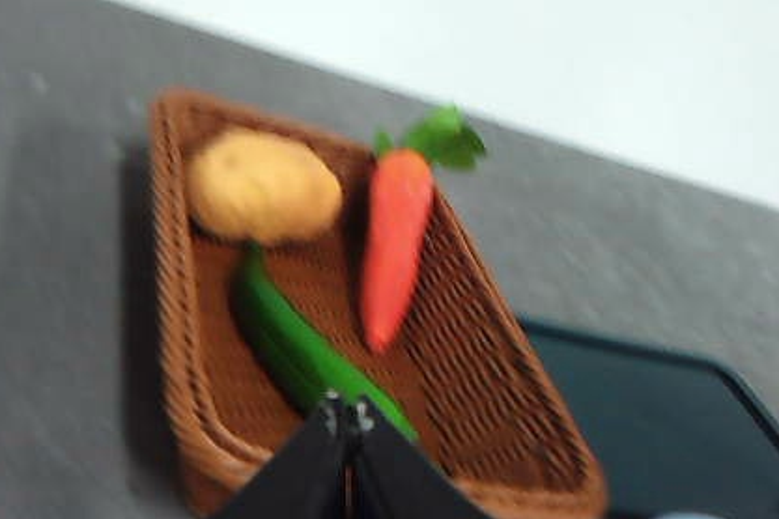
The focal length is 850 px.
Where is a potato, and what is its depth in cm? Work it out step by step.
Location: (264, 187)
Opposite edges: (257, 241), (269, 133)
Apparent size = √((269 − 257)² + (241 − 133)²) = 109 px
True size ≈ 6.3 cm
Distance = focal length × true size ÷ apparent size = 850 × 6.3 ÷ 109 = 49.1 cm
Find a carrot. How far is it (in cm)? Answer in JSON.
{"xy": [391, 239], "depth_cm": 49.0}
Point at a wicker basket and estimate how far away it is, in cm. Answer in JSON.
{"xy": [187, 346], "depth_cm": 32.4}
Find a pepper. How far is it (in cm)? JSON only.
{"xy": [292, 342], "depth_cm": 39.7}
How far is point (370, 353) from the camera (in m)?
0.462
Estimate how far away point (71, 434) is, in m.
0.347
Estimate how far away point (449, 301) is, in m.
0.479
